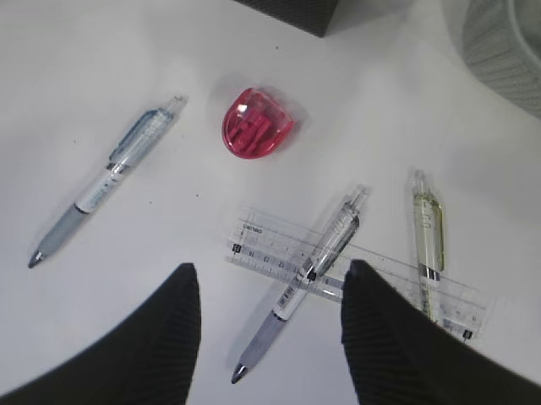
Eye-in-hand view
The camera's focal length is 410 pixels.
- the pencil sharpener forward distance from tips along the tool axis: 142 mm
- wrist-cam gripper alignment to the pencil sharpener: 3 mm to the left; 4 mm up
